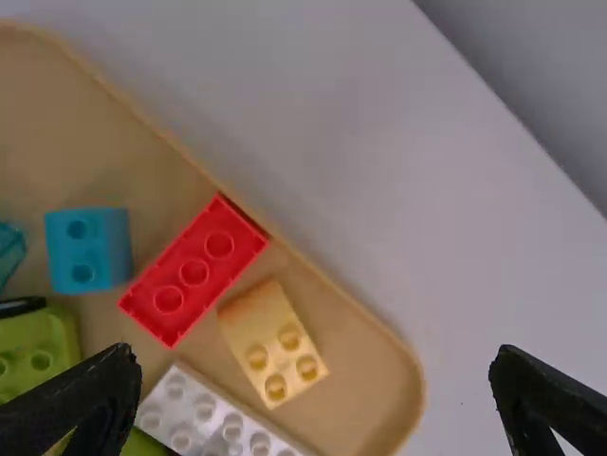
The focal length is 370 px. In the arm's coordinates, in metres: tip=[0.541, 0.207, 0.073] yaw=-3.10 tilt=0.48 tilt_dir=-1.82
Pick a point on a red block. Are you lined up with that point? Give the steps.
Red block: at (194, 271)
Going straight down, the gripper lands at: (288, 306)
Error right in the picture ~ -0.042 m
Error up in the picture ~ 0.018 m
Picture right, in the arm's axes = (cos(yaw), sin(yaw)) = (cos(-3.10), sin(-3.10)) = (-0.999, -0.042)
Picture up, in the arm's axes = (-sin(yaw), cos(yaw)) = (0.042, -0.999)
Move = error right * picture right + error up * picture up = -0.042 * (-0.999, -0.042) + 0.018 * (0.042, -0.999) = (0.043, -0.016) m
New position = tip + move = (0.541, 0.207) + (0.043, -0.016) = (0.584, 0.191) m
Distance to move = sqrt(0.043**2 + (-0.016)**2) = 0.046 m
Lined up (within 0.02 m)? 0.046 >= 0.02, so no
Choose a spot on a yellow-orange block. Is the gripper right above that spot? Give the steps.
Yellow-orange block: at (273, 345)
Going straight down, the gripper lands at: (288, 306)
Error right in the picture ~ -0.007 m
Error up in the picture ~ -0.018 m
Picture right, in the arm's axes = (cos(yaw), sin(yaw)) = (cos(-3.10), sin(-3.10)) = (-0.999, -0.042)
Picture up, in the arm's axes = (-sin(yaw), cos(yaw)) = (0.042, -0.999)
Move = error right * picture right + error up * picture up = -0.007 * (-0.999, -0.042) + (-0.018) * (0.042, -0.999) = (0.006, 0.018) m
New position = tip + move = (0.541, 0.207) + (0.006, 0.018) = (0.547, 0.225) m
Distance to move = sqrt(0.006**2 + 0.018**2) = 0.019 m
Lined up (within 0.02 m)? 0.019 < 0.02, so yes
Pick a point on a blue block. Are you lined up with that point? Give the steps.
Blue block: at (88, 249)
Going straight down, the gripper lands at: (288, 306)
Error right in the picture ~ -0.080 m
Error up in the picture ~ 0.028 m
Picture right, in the arm's axes = (cos(yaw), sin(yaw)) = (cos(-3.10), sin(-3.10)) = (-0.999, -0.042)
Picture up, in the arm's axes = (-sin(yaw), cos(yaw)) = (0.042, -0.999)
Move = error right * picture right + error up * picture up = -0.080 * (-0.999, -0.042) + 0.028 * (0.042, -0.999) = (0.081, -0.025) m
New position = tip + move = (0.541, 0.207) + (0.081, -0.025) = (0.622, 0.182) m
Distance to move = sqrt(0.081**2 + (-0.025)**2) = 0.085 m
Lined up (within 0.02 m)? 0.085 >= 0.02, so no
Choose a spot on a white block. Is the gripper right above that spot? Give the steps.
White block: at (213, 418)
Going straight down, the gripper lands at: (288, 306)
Error right in the picture ~ -0.035 m
Error up in the picture ~ -0.053 m
Picture right, in the arm's axes = (cos(yaw), sin(yaw)) = (cos(-3.10), sin(-3.10)) = (-0.999, -0.042)
Picture up, in the arm's axes = (-sin(yaw), cos(yaw)) = (0.042, -0.999)
Move = error right * picture right + error up * picture up = -0.035 * (-0.999, -0.042) + (-0.053) * (0.042, -0.999) = (0.033, 0.054) m
New position = tip + move = (0.541, 0.207) + (0.033, 0.054) = (0.574, 0.261) m
Distance to move = sqrt(0.033**2 + 0.054**2) = 0.063 m
Lined up (within 0.02 m)? 0.063 >= 0.02, so no
